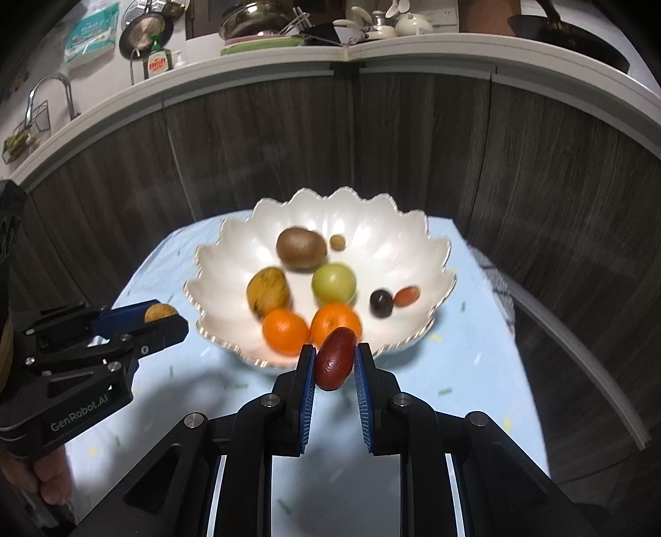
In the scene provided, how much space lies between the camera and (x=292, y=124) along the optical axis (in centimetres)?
50.0

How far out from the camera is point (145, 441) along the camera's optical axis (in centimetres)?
16.3

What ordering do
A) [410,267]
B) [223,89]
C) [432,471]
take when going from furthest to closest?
[223,89] → [410,267] → [432,471]

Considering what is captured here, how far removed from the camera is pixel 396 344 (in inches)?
7.04

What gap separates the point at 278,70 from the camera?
39.9 cm

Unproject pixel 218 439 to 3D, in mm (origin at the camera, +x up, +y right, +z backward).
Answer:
(-47, -35, -61)

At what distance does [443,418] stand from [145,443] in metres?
0.266

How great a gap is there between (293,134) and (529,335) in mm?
650

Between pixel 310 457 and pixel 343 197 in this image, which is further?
pixel 343 197

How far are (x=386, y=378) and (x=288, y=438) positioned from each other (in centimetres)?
4.4

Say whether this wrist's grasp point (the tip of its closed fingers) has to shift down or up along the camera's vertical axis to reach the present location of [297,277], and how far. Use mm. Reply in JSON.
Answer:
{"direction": "up", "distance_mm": 45}

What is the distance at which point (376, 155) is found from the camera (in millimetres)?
550

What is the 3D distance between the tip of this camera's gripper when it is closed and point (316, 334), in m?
0.092

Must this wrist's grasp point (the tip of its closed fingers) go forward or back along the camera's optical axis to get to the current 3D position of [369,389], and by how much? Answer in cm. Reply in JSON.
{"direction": "back", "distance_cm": 4.7}

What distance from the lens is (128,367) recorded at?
0.082 m

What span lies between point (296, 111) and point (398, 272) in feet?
1.496

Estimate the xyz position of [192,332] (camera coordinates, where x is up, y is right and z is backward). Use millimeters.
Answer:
(-58, -168, -266)

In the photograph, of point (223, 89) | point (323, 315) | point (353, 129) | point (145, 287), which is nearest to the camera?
point (323, 315)

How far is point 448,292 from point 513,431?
145 millimetres

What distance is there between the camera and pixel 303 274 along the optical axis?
31.8 cm

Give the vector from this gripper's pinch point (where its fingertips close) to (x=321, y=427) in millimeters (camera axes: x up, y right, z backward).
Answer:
(-83, -11, -60)

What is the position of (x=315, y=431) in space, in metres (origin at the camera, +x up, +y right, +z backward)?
(-0.123, -0.015, -0.187)

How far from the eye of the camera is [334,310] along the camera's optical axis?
22.2 centimetres

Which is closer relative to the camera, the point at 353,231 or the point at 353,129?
the point at 353,231

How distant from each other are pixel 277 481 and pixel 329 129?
0.675 metres

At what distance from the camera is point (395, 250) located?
32.0 cm

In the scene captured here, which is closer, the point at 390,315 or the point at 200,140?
the point at 390,315
